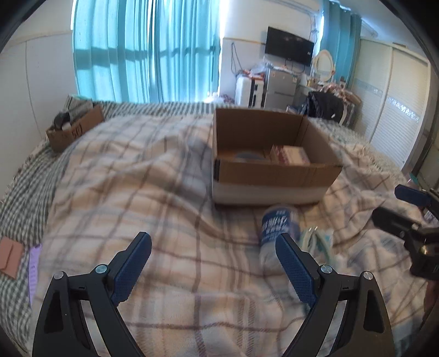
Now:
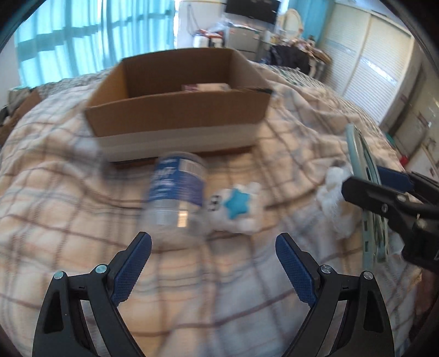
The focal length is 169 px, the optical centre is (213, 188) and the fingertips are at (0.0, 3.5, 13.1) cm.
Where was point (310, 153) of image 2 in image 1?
[356, 208]
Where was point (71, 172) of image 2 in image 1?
[185, 206]
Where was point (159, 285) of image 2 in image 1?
[276, 297]
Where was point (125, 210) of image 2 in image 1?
[236, 244]
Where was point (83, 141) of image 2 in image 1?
[189, 179]
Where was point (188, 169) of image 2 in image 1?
[293, 218]
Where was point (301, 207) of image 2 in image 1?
[351, 245]
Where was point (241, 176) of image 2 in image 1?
[312, 223]
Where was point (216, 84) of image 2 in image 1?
[296, 149]
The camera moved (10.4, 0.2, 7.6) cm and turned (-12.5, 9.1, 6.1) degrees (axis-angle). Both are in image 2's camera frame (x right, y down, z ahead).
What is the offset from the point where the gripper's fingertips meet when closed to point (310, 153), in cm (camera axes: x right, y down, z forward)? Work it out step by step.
Same point in image 1: (356, 208)
Lens distortion: too large to triangulate
Depth by eye ≈ 21.3 cm
Right of the camera ≈ 14.2 cm
Down from the camera ≈ -5.0 cm
From the fingertips = (right, down, depth) − fingertips = (14.2, -5.0, 21.3) − (0.0, 3.5, 13.1) = (14.2, -8.5, 8.2) cm
Between the fingers? no
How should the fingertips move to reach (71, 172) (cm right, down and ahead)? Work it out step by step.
Same point in image 1: (185, 206)
Lens distortion: too large to triangulate
Depth by eye ≈ 16.4 cm
Right of the camera ≈ -18.7 cm
Down from the camera ≈ -2.1 cm
From the fingertips = (right, down, depth) − fingertips = (-18.7, -2.1, 16.4) − (0.0, 3.5, 13.1) = (-18.7, -5.6, 3.3) cm
Between the fingers? no
